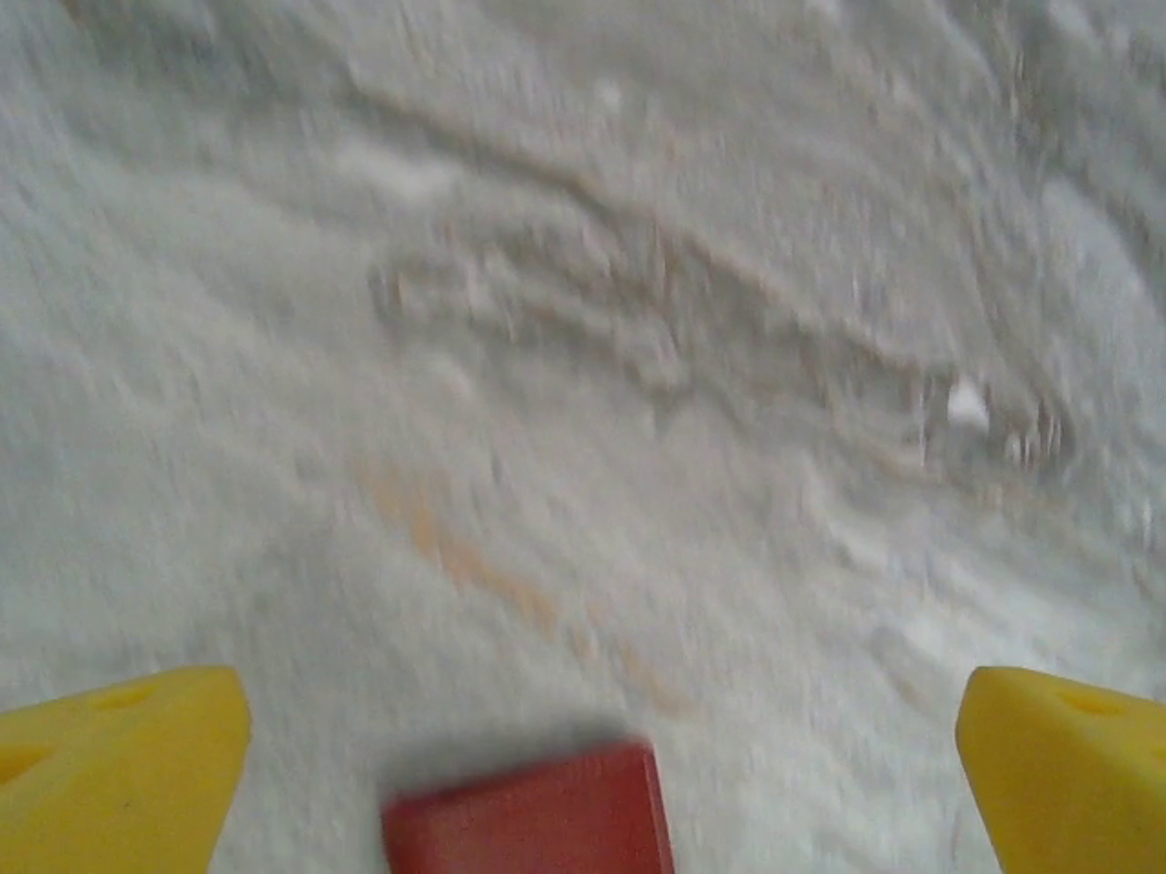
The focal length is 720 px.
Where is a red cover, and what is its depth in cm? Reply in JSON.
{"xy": [585, 814], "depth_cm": 19.3}
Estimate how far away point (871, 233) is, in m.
0.28
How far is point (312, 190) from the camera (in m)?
0.21
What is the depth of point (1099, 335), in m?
0.31
